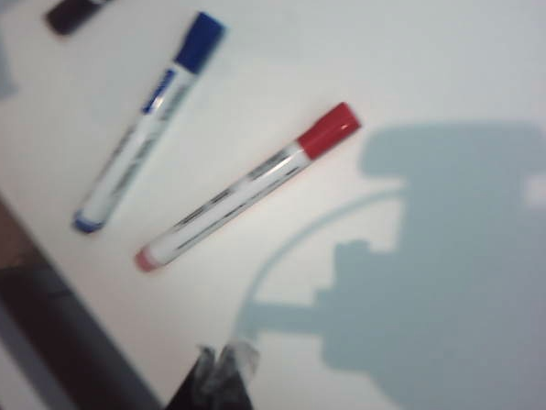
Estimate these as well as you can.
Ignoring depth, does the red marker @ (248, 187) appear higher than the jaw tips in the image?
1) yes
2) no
1
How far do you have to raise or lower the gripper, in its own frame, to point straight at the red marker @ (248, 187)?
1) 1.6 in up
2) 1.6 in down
2
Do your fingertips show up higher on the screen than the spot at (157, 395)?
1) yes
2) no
1
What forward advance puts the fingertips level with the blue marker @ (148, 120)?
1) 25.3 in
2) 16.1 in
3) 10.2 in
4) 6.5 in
4
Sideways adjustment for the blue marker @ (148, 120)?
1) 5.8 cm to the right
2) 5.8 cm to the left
2
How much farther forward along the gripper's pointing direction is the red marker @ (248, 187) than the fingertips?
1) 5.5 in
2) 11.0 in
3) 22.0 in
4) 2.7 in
1
